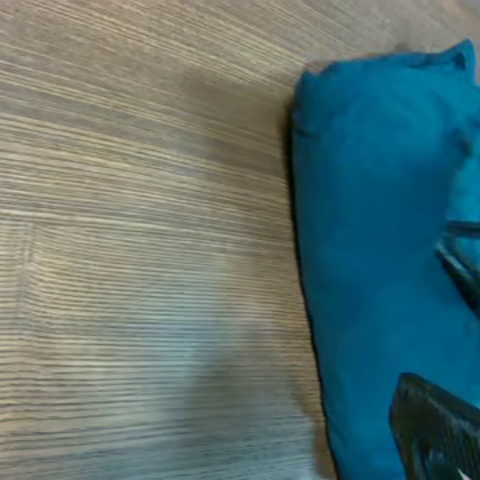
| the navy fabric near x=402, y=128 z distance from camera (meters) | 0.250 |
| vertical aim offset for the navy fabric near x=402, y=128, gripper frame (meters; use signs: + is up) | +0.021 |
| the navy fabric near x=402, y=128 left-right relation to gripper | right |
